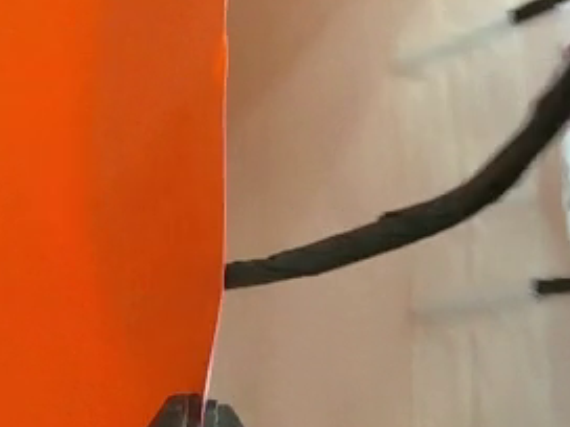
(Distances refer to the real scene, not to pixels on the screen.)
So how far is point x=22, y=319 from point x=59, y=268? Reply in plain English.
Answer:
The distance is about 1.7cm.
distance from camera to point x=22, y=319? Reply in plain English.
Answer:
The camera is 18.4cm from point x=22, y=319.
How far does the camera sit from point x=59, y=268? Reply in plain English.
Answer:
Roughly 17.9cm from the viewpoint.
How far from the camera would you say point x=116, y=130 is? Reply in plain English.
Answer:
The depth is 17.7cm.
What's the camera's distance to point x=160, y=124? Reply in plain English.
Answer:
16.7cm from the camera.
Where along the depth axis is point x=38, y=260, counting from the camera? Reply in plain English.
Answer:
About 18.5cm from the camera.
In three-dimensional space, how far apart are point x=36, y=82 and point x=32, y=361? Reply in plain English.
Answer:
About 6.9cm apart.
What's the distance to point x=32, y=361 from the camera position? Reply in plain English.
Answer:
Its depth is about 17.8cm.
